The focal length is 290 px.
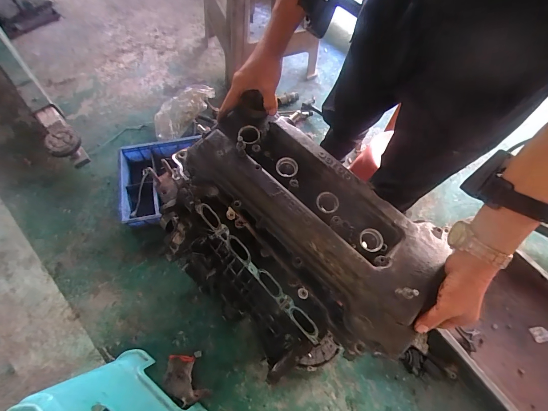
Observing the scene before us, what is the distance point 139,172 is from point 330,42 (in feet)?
3.727

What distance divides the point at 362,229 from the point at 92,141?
119.1 cm

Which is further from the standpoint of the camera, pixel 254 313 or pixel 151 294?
pixel 151 294

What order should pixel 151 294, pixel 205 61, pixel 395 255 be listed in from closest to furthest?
pixel 395 255, pixel 151 294, pixel 205 61

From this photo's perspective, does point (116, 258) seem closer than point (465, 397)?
No

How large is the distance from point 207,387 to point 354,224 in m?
0.707

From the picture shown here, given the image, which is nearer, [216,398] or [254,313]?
[254,313]

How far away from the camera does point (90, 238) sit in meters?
1.029

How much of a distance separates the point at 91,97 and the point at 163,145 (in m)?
0.522

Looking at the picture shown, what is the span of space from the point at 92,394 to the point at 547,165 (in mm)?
832

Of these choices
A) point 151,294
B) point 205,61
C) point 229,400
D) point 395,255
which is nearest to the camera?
point 395,255

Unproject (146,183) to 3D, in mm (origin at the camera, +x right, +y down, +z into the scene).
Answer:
(-475, -84, 1079)

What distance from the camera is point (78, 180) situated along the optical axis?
113.5cm

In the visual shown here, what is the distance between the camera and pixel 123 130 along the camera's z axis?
1.246 meters

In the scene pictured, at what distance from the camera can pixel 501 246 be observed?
35.3 cm

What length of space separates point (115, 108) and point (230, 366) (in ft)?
3.813

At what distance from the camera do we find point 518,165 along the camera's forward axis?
32.9cm

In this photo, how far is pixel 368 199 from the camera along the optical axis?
1.515ft

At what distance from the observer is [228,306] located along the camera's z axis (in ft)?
2.449

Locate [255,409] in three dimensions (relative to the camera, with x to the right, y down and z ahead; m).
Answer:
(-0.055, 0.591, 0.839)

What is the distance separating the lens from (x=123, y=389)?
2.277ft

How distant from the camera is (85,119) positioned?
124.1 centimetres

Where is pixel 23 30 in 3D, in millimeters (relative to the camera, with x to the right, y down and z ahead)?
(-1279, -893, 1477)
